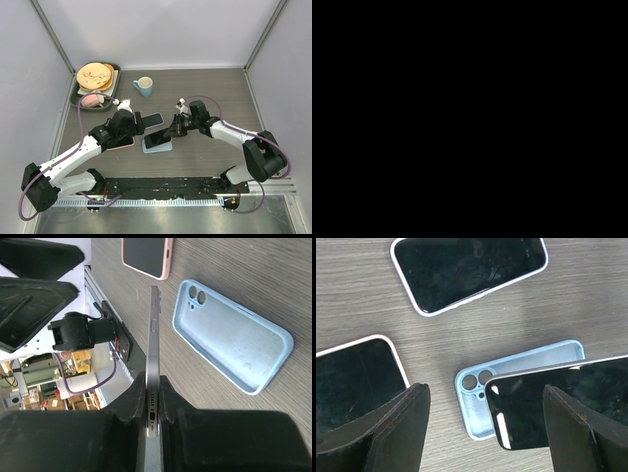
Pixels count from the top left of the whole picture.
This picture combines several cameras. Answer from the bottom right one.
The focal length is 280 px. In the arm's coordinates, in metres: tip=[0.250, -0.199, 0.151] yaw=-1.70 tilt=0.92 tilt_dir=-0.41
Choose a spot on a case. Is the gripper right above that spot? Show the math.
Case: at (474, 410)
Spot straight below the gripper: (441, 375)
Error right in the image: about 0.034 m
Error up in the image: about -0.038 m
Image right, in the arm's axes = (cos(yaw), sin(yaw)) = (cos(-1.70), sin(-1.70)) = (-0.129, -0.992)
Image up, in the arm's axes = (-sin(yaw), cos(yaw)) = (0.992, -0.129)
Move = error right * image right + error up * image up = 0.034 * (-0.129, -0.992) + (-0.038) * (0.992, -0.129) = (-0.042, -0.029) m
Target = tip + move = (0.250, -0.199) + (-0.042, -0.029) = (0.208, -0.228) m
Length of the move = sqrt((-0.042)^2 + (-0.029)^2) = 0.051 m
Lined up (within 0.02 m)? 0.051 >= 0.02, so no
